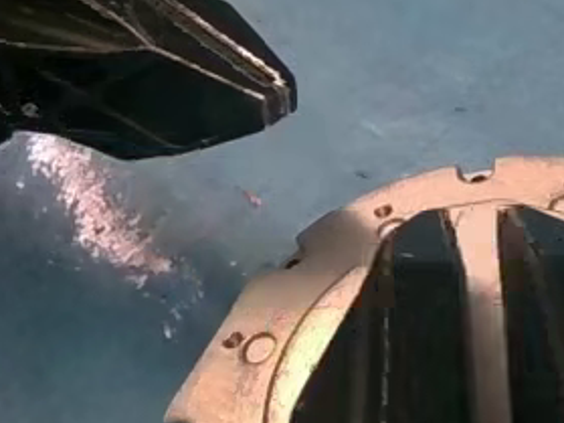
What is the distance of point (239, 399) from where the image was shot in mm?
110

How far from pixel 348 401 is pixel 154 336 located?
0.114m

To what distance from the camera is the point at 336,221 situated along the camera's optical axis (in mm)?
127

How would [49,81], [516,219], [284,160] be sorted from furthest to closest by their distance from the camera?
[284,160] → [49,81] → [516,219]

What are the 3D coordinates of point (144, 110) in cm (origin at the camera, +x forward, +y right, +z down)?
(11.5, -1.9, -1.4)

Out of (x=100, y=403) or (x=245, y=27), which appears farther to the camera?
(x=100, y=403)

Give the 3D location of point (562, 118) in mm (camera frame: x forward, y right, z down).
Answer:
(179, 65, -21)

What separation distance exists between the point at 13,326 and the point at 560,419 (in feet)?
0.510

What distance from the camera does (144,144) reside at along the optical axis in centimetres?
12.1

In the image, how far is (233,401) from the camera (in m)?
0.110

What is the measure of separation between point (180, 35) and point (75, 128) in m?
0.025

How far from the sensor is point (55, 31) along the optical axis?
11.3cm

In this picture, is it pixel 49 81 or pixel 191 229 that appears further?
pixel 191 229

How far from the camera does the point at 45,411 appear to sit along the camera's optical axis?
0.572ft

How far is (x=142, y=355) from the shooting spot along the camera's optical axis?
0.175m

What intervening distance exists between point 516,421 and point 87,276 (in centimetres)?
13.6

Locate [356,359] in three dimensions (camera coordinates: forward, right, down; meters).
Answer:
(0.072, 0.007, 0.013)

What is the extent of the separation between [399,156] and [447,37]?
0.144 ft

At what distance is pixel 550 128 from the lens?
0.178m

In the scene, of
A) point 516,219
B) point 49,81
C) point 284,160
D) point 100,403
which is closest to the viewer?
point 516,219

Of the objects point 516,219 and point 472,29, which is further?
point 472,29

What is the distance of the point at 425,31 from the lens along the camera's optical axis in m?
0.215
